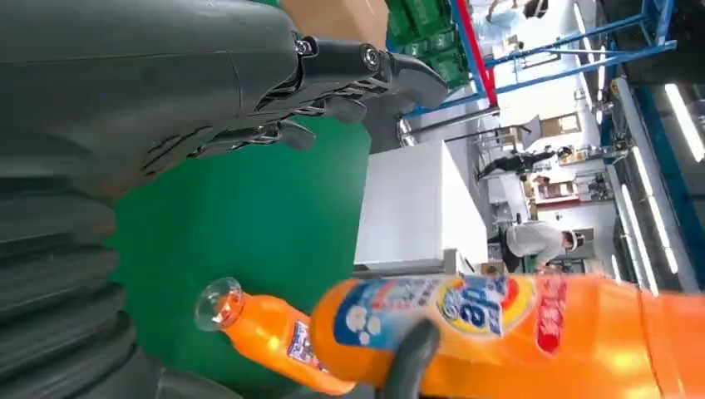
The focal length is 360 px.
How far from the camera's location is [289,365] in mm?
422

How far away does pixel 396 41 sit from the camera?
2.308 metres

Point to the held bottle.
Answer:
(516, 332)

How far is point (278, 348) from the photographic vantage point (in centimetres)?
41.6
